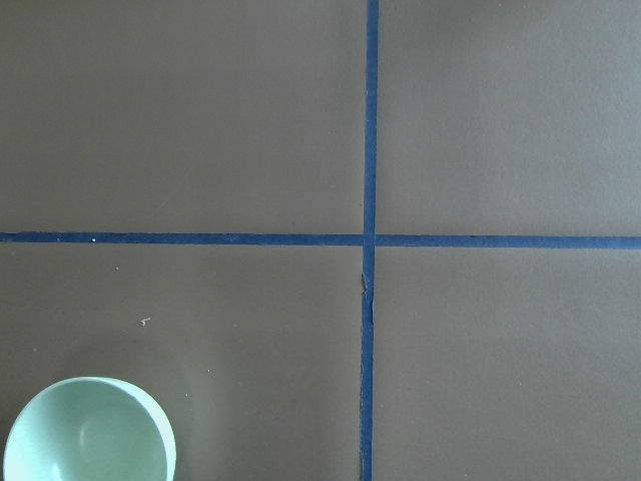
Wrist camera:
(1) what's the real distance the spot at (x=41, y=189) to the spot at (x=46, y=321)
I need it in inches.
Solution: 4.8 in.
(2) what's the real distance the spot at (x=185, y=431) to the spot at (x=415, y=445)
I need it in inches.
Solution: 7.8 in.
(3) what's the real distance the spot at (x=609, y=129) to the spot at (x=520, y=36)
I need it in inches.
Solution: 4.3 in.
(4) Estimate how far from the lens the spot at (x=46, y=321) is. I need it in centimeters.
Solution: 42.5 cm.
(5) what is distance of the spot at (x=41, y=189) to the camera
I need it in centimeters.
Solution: 43.6 cm.
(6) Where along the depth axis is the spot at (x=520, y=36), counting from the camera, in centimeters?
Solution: 40.1 cm.
